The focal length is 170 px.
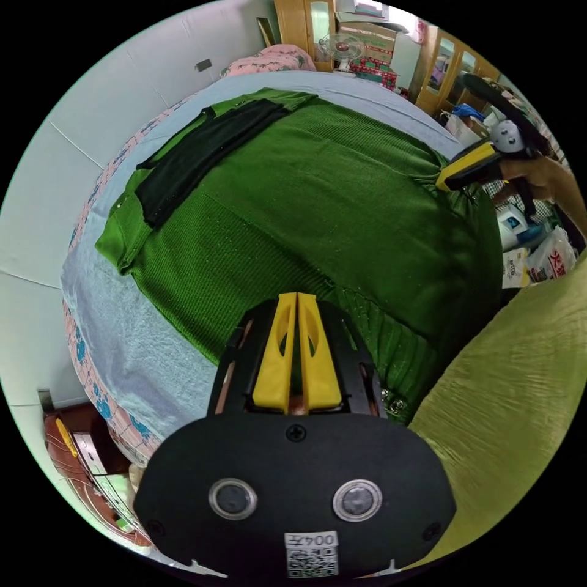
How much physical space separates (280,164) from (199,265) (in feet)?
0.68

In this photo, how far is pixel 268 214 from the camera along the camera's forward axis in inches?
8.69

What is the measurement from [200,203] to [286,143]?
19.2 centimetres

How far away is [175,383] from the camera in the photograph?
0.682 feet

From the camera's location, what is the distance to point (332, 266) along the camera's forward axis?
20.7 centimetres

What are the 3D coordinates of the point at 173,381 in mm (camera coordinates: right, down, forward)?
(-186, 125, 208)

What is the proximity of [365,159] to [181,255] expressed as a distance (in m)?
0.34

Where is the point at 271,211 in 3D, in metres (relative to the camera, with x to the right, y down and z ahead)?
(-0.032, -0.122, 0.221)

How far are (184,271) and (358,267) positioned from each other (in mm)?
238

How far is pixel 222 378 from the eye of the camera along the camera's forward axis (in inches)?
2.66

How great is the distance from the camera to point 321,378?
70mm

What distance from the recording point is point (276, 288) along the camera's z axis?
206mm

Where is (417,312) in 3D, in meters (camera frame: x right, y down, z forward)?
(0.161, 0.017, 0.195)

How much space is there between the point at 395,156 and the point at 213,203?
0.34 m

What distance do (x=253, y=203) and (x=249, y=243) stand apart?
65 millimetres

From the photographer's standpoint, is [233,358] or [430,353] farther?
[430,353]

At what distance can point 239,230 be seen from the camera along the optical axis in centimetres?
21.9

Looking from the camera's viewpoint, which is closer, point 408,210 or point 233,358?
point 233,358

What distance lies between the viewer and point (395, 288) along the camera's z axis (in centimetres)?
19.9

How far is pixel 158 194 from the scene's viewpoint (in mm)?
234
